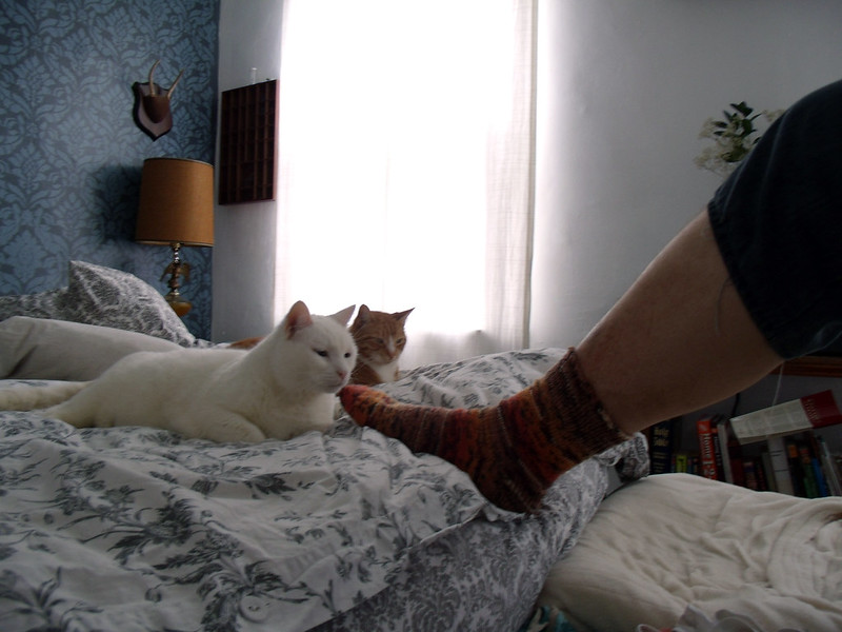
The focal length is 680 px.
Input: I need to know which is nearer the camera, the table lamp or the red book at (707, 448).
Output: red book
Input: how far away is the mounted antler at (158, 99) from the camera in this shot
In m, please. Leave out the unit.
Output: 2.85
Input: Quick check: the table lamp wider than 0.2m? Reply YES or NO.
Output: YES
